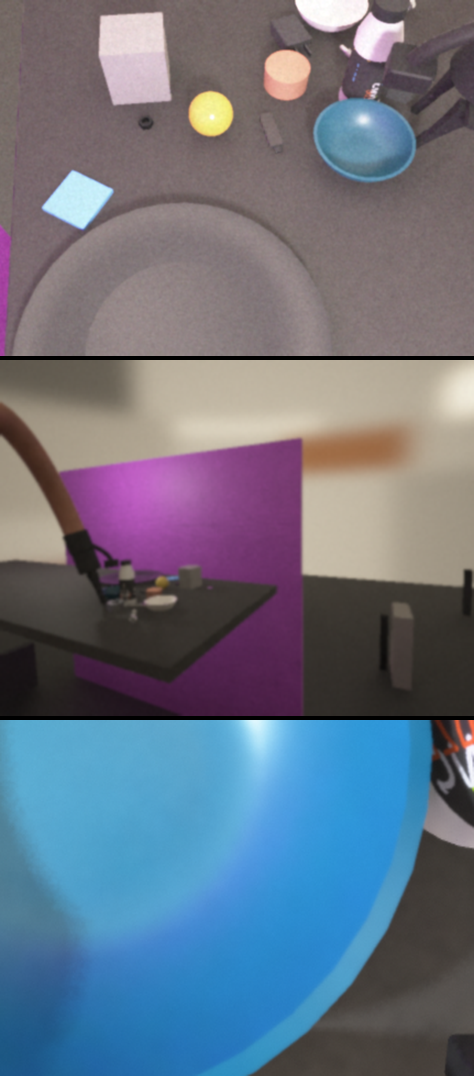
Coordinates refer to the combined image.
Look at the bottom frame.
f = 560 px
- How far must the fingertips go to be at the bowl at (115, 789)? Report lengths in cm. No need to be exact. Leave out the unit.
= 6
